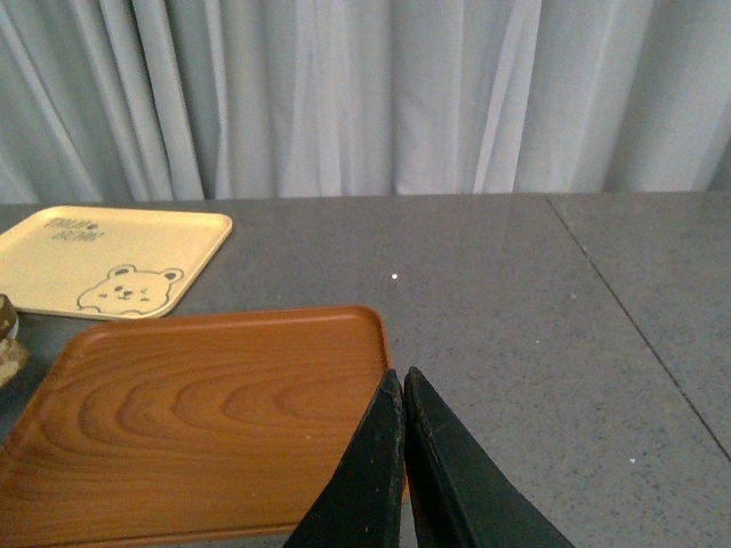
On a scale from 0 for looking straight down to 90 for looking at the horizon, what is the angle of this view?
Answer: 56 deg
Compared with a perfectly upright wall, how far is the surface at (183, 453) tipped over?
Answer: 88 deg
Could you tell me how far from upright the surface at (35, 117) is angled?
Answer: 5 deg
